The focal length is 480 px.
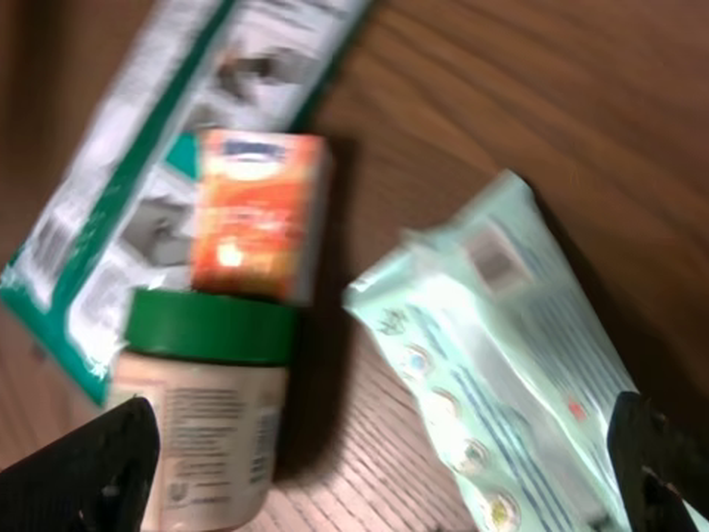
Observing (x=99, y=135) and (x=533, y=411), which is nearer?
(x=533, y=411)

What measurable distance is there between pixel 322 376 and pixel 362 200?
3.19 inches

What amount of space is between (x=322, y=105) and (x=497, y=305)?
13.6cm

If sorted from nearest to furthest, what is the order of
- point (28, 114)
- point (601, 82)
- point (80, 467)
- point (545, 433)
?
1. point (80, 467)
2. point (545, 433)
3. point (601, 82)
4. point (28, 114)

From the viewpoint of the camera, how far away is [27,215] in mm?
330

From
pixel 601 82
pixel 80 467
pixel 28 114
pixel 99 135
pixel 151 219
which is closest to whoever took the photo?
pixel 80 467

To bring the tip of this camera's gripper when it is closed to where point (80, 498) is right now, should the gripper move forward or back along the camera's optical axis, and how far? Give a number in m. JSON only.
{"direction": "back", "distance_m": 0.017}

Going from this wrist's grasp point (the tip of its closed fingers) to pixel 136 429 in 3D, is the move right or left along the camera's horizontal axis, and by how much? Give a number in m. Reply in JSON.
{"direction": "left", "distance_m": 0.045}

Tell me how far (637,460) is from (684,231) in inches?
4.40

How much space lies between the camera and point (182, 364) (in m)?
0.17

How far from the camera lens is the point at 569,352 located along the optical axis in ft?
0.50

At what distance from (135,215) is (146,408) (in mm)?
189

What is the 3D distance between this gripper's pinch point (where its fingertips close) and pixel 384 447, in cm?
10.9

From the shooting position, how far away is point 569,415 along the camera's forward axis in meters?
0.15

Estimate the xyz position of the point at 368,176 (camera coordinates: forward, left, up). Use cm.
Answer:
(22.0, -0.7, 4.1)

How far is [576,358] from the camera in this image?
15.3 centimetres

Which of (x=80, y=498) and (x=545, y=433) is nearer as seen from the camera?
(x=80, y=498)

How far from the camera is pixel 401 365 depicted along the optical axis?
0.17 meters

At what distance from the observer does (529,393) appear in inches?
6.11

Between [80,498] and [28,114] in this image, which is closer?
[80,498]

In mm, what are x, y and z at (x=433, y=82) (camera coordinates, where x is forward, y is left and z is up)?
(214, -36, 83)

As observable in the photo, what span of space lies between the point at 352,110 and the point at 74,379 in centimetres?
20.6

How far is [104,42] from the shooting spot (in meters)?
0.33

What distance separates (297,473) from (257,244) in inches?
4.00

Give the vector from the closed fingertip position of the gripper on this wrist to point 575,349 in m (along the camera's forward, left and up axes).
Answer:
(0.058, -0.068, 0.007)

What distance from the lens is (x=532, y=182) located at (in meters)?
0.19

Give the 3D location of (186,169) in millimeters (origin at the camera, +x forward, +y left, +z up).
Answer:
(253, 87, 50)
